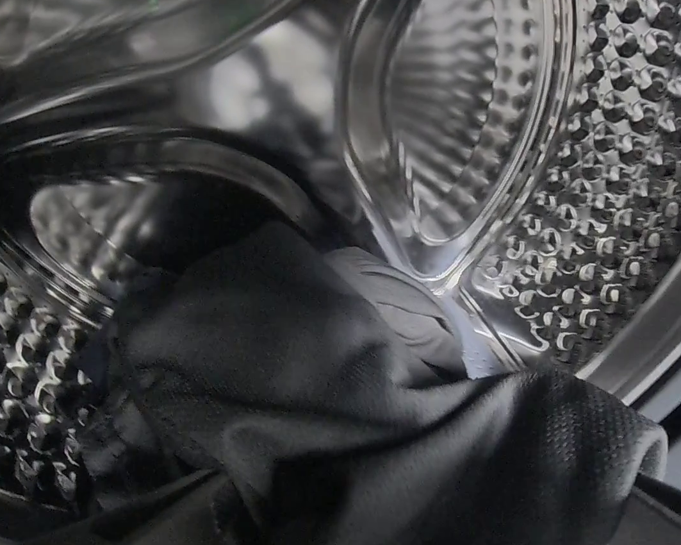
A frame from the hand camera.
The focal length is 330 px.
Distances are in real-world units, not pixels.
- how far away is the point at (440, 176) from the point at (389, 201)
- 2.6 inches.
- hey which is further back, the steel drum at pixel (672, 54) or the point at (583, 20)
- The point at (583, 20).
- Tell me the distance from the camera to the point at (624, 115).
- 7.5 inches.
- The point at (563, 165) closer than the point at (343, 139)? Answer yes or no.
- No.
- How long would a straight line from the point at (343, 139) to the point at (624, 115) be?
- 8.9 inches.
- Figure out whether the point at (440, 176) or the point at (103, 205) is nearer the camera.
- The point at (103, 205).
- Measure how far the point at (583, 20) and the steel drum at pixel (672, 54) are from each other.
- 3.5 inches.
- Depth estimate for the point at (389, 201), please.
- 10.5 inches.
